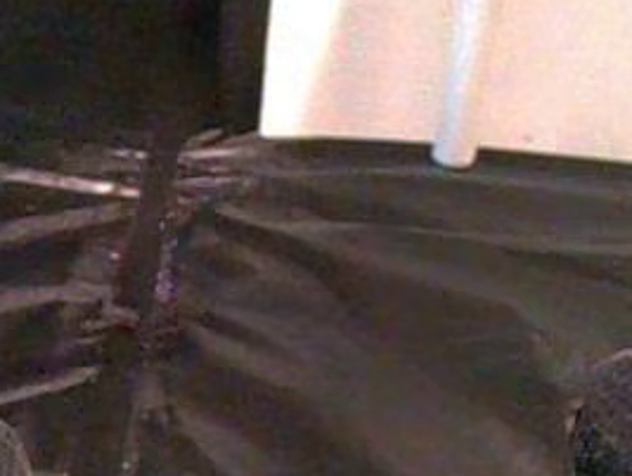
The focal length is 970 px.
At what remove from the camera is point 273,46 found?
676 mm

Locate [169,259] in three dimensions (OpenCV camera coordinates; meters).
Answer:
(-0.063, 0.009, 0.409)

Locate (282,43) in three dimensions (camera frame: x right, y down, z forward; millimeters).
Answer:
(-24, -132, 676)

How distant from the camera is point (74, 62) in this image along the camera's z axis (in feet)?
2.29

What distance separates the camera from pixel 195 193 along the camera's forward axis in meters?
0.50

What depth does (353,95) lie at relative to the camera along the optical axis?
0.69 metres

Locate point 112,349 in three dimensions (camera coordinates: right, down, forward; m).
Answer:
(-0.072, 0.039, 0.337)

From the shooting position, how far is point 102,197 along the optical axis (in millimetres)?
479

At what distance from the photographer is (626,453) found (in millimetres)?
98

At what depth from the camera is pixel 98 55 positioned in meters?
0.70

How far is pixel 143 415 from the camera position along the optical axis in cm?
30.2

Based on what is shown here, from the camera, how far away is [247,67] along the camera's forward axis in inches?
26.91
